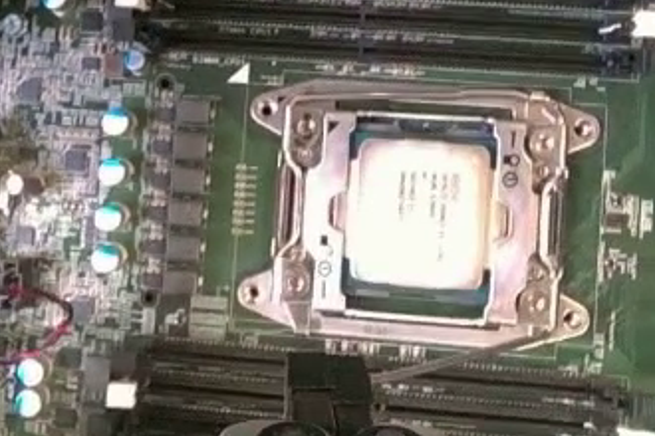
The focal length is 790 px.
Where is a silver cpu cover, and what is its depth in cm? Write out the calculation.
Pixel: (431, 209)
Opposite edges: (277, 206), (559, 223)
Apparent span = √((559 − 277)² + (223 − 206)²) = 283 px
Physical span ≈ 8.1 cm
Distance from the camera = focal length × physical span / apparent span = 790 × 8.1 / 283 = 22.6 cm
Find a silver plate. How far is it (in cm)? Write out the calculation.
Pixel: (312, 115)
Opposite edges: (277, 207), (558, 223)
Apparent span = √((558 − 277)² + (223 − 207)²) = 281 px
Physical span ≈ 8.1 cm
Distance from the camera = focal length × physical span / apparent span = 790 × 8.1 / 281 = 22.8 cm
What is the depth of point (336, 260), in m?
0.23
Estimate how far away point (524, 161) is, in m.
0.23
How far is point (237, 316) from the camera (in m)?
0.24
